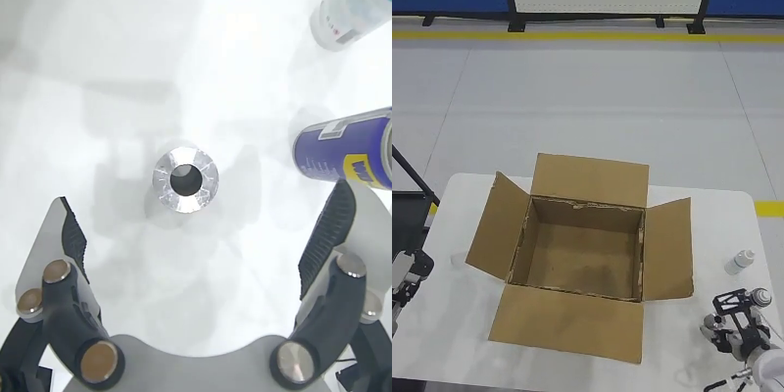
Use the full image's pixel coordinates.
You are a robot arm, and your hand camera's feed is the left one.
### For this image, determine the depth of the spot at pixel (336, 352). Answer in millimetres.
66

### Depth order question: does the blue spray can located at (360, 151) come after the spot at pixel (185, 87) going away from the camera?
No

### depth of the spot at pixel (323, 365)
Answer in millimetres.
64

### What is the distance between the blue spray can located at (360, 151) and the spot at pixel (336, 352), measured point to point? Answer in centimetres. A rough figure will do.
10

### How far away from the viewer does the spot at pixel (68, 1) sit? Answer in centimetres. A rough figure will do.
17

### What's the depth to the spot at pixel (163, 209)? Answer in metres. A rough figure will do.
0.21

